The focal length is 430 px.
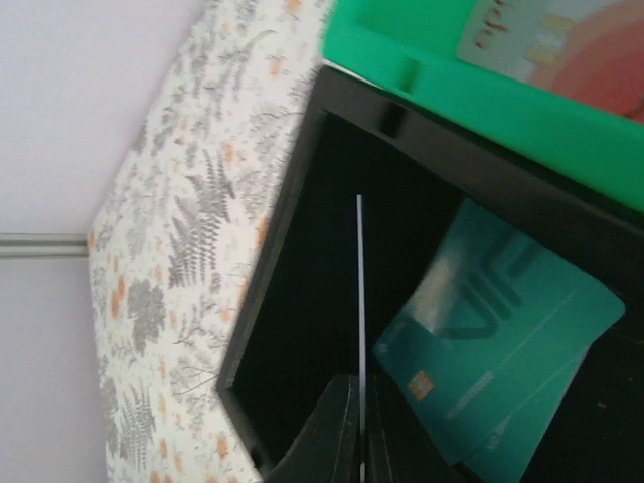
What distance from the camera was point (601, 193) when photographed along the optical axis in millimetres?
64

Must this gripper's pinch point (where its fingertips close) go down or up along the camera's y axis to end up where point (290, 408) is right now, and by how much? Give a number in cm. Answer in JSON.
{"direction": "down", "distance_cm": 2.3}

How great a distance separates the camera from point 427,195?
0.143 meters

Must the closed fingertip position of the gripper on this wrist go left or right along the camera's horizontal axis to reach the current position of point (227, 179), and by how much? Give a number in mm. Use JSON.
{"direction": "left", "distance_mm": 80}

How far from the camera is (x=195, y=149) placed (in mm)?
379

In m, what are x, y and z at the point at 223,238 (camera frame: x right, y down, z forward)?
(-0.074, -0.002, 0.337)

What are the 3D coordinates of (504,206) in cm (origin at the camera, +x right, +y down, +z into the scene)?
(3.3, -0.6, 7.5)

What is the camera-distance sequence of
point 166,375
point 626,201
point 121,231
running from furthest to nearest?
1. point 121,231
2. point 166,375
3. point 626,201

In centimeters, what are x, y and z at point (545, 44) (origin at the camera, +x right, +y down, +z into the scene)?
(5.5, -4.9, 10.2)

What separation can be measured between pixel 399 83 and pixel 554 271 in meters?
0.073

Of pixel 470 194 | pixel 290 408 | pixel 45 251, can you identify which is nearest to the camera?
pixel 470 194

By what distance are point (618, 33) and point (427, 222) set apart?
0.078 metres

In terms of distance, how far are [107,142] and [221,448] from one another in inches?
14.73

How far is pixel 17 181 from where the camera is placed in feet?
1.838

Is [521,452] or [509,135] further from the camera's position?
[521,452]

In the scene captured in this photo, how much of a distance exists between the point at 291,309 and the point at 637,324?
0.337 feet

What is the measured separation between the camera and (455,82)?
82 millimetres

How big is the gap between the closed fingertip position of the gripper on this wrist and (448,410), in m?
0.072

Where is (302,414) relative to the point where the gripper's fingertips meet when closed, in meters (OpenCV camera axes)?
(-0.017, 0.025, 0.055)

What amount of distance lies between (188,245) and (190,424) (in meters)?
0.157

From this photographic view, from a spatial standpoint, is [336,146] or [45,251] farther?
[45,251]

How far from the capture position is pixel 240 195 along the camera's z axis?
12.44 inches

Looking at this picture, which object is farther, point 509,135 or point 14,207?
point 14,207

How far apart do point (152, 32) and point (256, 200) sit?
0.211 metres

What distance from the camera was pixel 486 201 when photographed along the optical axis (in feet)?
0.254

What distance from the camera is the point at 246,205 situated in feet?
1.014

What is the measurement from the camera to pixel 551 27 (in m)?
0.101
